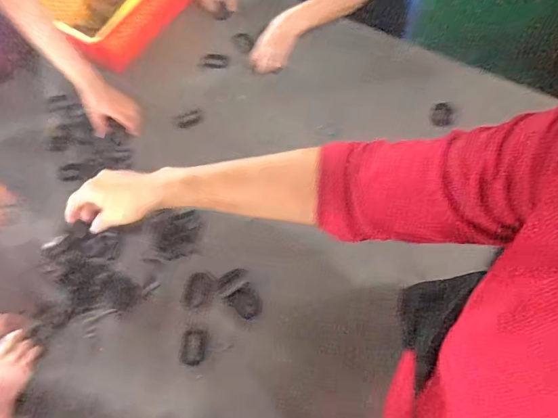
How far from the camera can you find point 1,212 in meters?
0.825

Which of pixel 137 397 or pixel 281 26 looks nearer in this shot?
pixel 137 397

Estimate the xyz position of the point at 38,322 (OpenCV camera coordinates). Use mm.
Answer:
(-456, 216, 776)

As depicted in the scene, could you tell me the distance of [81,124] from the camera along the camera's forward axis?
95.8cm

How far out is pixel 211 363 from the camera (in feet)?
2.374

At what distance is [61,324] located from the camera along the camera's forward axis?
2.559 ft

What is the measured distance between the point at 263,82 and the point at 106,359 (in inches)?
26.39

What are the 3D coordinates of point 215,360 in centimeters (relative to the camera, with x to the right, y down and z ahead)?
(-11.3, 26.8, 72.5)

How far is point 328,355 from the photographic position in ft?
2.301

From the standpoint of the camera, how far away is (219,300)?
0.759 metres

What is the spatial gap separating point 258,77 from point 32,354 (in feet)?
2.347

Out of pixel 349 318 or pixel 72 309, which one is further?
pixel 72 309

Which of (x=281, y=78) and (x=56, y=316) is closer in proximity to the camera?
(x=56, y=316)

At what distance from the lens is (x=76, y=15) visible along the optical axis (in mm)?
1092

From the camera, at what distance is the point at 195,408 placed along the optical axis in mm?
691

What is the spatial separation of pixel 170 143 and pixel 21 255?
1.253 feet

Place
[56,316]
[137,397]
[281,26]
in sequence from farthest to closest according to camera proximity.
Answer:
[281,26]
[56,316]
[137,397]

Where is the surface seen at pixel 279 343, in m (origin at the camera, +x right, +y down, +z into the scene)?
(0.001, 0.237, 0.720)

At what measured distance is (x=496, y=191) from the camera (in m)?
0.262

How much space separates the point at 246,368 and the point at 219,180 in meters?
0.426

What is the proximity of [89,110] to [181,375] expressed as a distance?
2.005ft

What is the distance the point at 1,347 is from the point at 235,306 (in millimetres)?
376

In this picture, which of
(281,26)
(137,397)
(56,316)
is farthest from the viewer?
(281,26)
